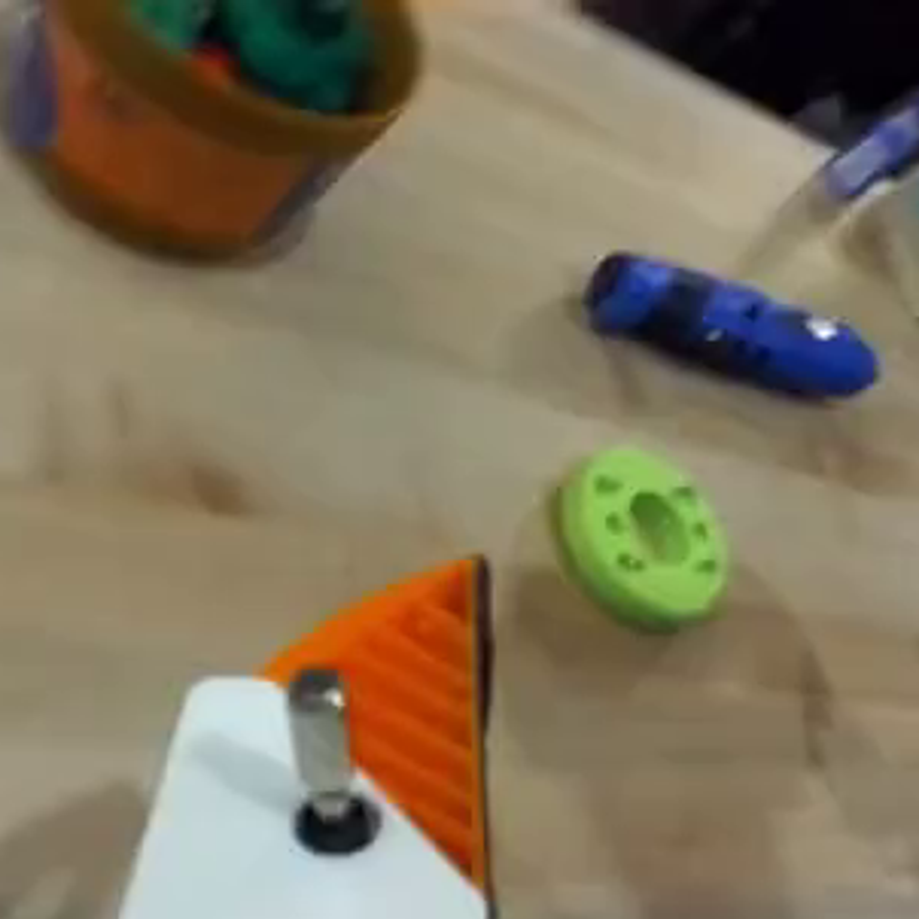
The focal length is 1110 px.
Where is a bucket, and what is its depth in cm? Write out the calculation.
Pixel: (184, 162)
Edge pixels: (10, 129), (384, 129)
Size in pixels = 384 - 10 = 374 px
Physical size ≈ 13.9 cm
Depth = focal length * physical size / size in pixels = 1110 * 13.9 / 374 = 41.3 cm
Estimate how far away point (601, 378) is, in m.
0.568
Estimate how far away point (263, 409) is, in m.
0.434
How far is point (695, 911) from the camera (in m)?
0.465
